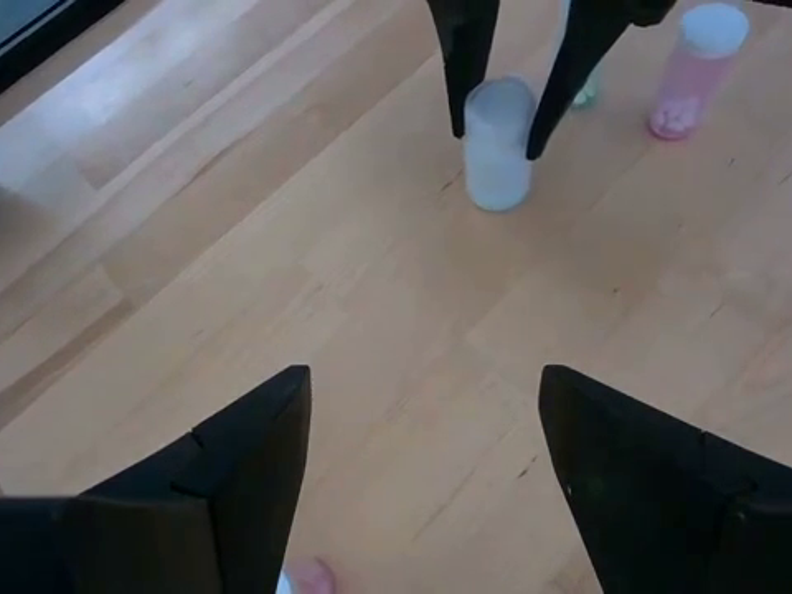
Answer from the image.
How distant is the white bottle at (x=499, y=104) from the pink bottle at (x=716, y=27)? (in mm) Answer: around 99 millimeters
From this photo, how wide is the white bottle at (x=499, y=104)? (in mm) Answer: around 28 millimeters
